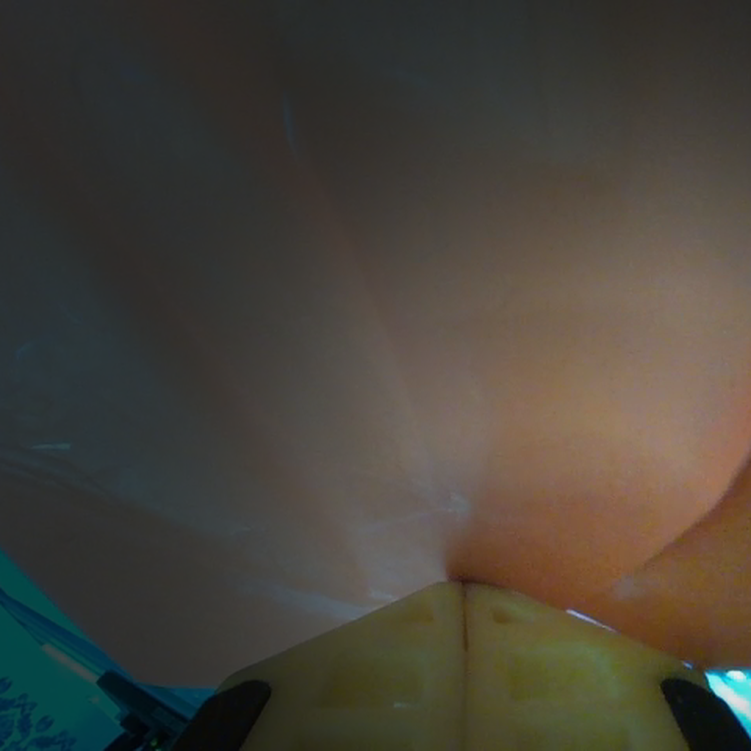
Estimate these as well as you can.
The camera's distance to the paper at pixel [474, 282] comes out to 7.4 cm.
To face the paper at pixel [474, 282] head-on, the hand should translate 0.1 cm to the right and 5.1 cm up.
